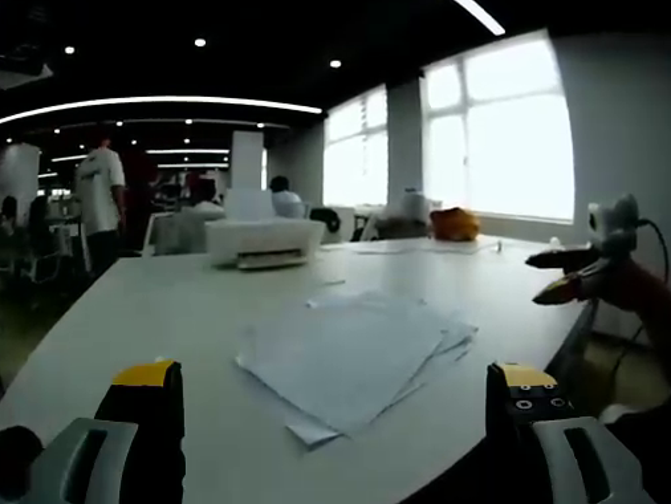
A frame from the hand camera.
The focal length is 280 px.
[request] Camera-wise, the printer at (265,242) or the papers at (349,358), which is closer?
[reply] the papers
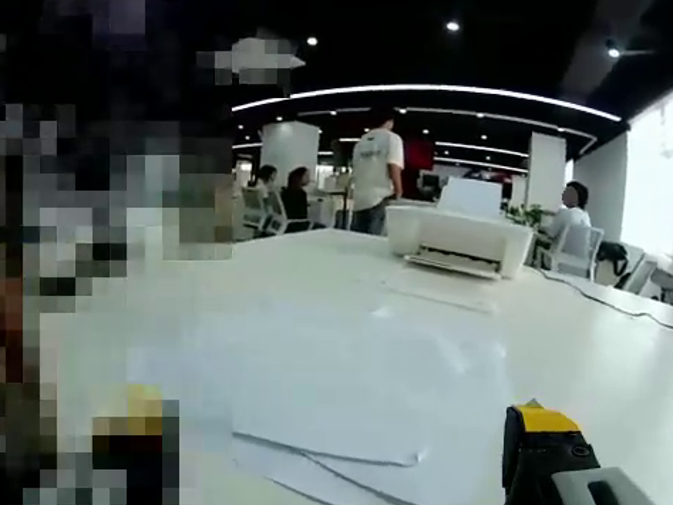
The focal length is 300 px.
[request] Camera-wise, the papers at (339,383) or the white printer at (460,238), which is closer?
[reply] the papers
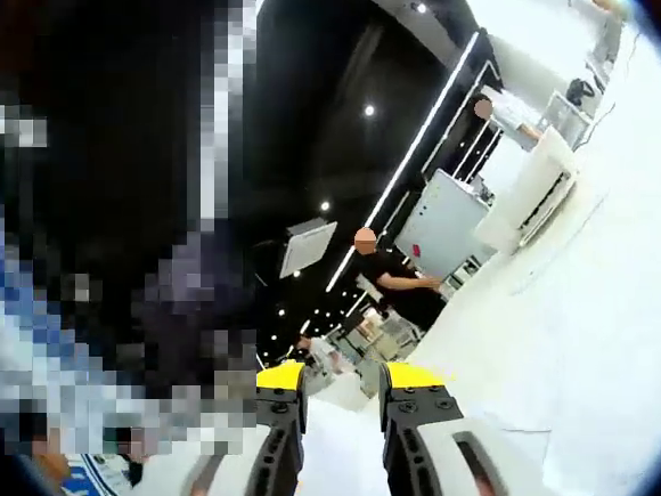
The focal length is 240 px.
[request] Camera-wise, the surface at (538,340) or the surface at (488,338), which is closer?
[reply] the surface at (538,340)
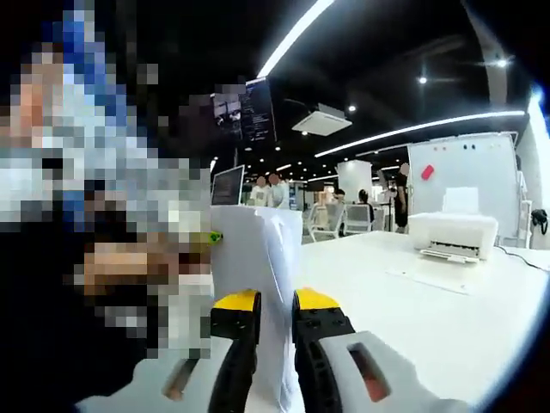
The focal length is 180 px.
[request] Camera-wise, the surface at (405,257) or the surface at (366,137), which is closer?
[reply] the surface at (405,257)
